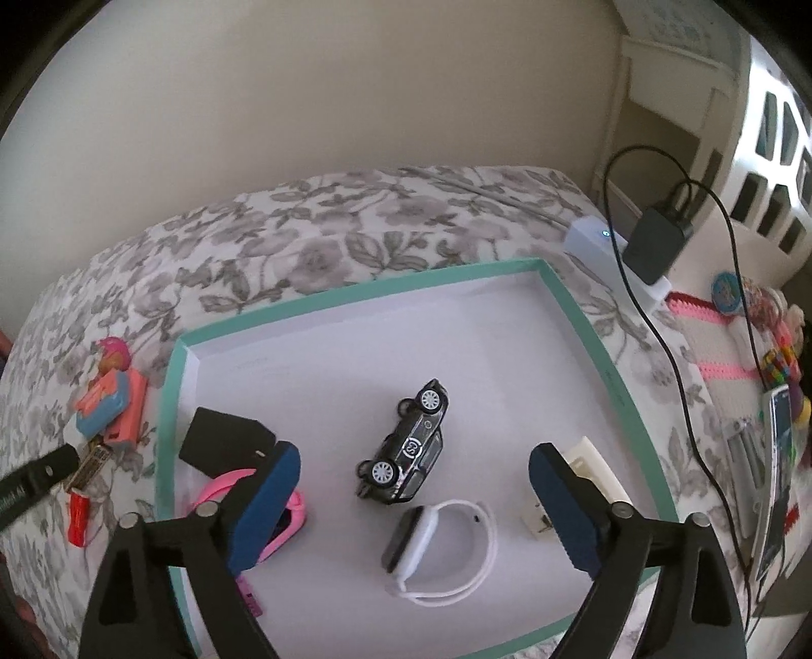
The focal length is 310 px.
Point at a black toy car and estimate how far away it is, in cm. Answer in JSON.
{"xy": [393, 477], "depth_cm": 13.8}
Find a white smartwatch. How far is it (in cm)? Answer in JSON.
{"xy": [415, 529], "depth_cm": 12.1}
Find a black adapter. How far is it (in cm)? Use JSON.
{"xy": [658, 239], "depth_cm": 18.0}
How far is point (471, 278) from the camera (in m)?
0.222
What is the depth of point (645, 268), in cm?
20.6
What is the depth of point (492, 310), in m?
0.227
